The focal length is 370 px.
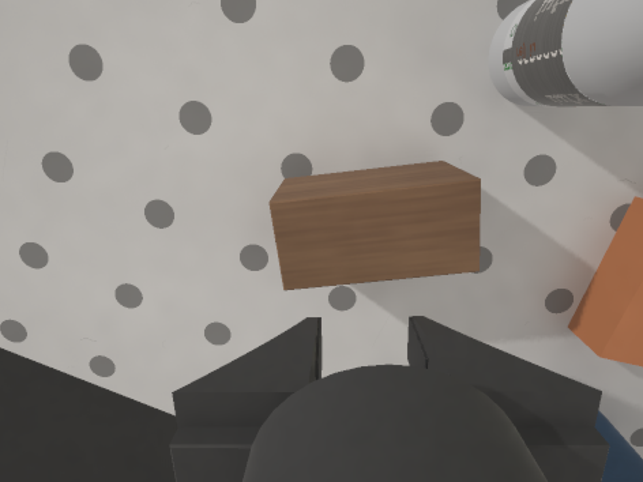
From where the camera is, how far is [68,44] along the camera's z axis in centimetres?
16.5

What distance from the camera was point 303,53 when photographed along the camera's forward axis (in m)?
0.164

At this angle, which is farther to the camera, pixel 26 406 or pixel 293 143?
pixel 26 406

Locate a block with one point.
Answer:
[376,225]

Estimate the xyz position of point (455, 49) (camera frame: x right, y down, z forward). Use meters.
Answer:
(0.059, -0.084, 0.161)

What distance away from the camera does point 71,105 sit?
0.174m

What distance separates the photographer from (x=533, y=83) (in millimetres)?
135

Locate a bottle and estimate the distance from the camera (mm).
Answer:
(590,42), 100 mm

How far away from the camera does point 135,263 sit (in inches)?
7.90

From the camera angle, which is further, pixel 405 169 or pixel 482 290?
pixel 482 290

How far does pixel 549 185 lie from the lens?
0.593 feet

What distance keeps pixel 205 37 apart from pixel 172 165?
6.0cm

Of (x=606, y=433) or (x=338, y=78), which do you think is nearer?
(x=338, y=78)

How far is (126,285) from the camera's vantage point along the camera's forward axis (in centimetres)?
20.5

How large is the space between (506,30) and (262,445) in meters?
0.169

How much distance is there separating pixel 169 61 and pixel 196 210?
0.227 feet

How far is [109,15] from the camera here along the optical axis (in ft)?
0.527

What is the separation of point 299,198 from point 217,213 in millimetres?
69

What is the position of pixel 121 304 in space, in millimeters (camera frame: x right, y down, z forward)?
(-111, 35, 209)
